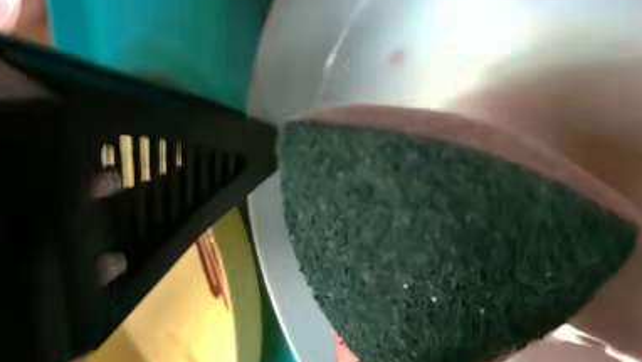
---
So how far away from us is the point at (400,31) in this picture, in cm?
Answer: 14.7 cm.
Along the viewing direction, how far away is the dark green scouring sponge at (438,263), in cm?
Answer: 7.7 cm.
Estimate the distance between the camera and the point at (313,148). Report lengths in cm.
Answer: 8.6 cm.
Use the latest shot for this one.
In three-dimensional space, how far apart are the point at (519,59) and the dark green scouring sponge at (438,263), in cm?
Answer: 6.8 cm.
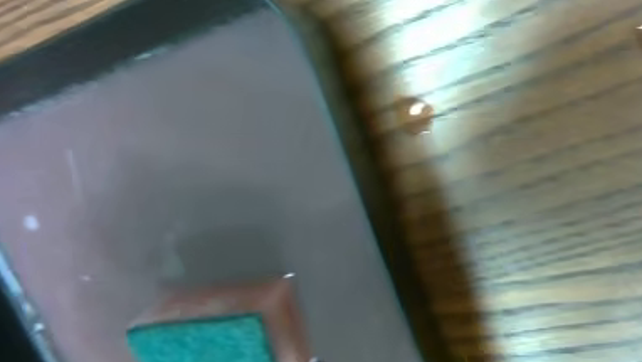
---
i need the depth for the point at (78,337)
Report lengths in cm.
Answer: 24.4 cm.
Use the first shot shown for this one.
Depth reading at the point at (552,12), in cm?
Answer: 11.5 cm.
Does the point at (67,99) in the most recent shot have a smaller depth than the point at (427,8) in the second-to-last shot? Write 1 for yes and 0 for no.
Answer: 0
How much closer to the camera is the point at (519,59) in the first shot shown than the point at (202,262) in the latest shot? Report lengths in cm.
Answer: 8.7 cm.
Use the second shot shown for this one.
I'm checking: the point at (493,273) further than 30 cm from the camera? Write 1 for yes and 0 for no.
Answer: 0
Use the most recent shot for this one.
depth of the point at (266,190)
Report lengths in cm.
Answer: 19.0 cm.
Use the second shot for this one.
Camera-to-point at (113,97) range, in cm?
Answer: 19.8 cm.
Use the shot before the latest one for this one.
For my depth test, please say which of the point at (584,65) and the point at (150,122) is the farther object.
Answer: The point at (150,122).
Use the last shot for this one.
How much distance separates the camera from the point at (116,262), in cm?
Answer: 22.3 cm.
